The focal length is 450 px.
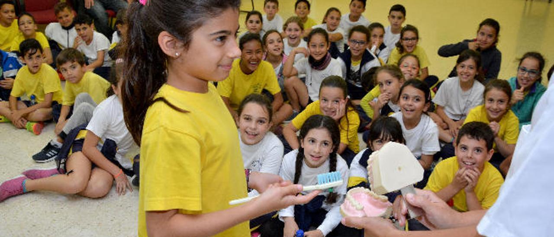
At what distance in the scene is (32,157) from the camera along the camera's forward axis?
2.75 metres

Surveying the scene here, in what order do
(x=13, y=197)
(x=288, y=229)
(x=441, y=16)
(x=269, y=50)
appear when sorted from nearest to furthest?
(x=288, y=229), (x=13, y=197), (x=269, y=50), (x=441, y=16)

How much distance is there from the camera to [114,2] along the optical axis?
505 centimetres

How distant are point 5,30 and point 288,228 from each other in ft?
11.4

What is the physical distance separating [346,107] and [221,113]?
1812 millimetres

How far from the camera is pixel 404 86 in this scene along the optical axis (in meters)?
2.64

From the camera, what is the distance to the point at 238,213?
877mm

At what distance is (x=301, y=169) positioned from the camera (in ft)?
7.06

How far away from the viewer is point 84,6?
4.88 meters

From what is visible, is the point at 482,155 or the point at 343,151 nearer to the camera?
the point at 482,155

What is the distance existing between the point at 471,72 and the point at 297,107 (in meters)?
1.26

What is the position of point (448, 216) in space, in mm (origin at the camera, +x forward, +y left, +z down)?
(1049, -399, 227)

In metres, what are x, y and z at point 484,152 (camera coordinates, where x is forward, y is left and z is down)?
(2.03, -0.93, 0.16)

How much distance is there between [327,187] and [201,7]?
1.59 feet

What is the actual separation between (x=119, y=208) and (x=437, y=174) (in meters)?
1.58

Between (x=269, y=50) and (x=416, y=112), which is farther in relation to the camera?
(x=269, y=50)

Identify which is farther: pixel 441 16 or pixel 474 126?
pixel 441 16

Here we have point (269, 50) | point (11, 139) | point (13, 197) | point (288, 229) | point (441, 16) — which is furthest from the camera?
point (441, 16)

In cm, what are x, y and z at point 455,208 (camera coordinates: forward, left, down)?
(212, -84, 42)

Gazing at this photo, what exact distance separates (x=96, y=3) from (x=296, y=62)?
2591 millimetres

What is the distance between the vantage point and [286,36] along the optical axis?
4223 millimetres

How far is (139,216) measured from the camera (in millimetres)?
996

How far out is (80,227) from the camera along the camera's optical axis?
213cm
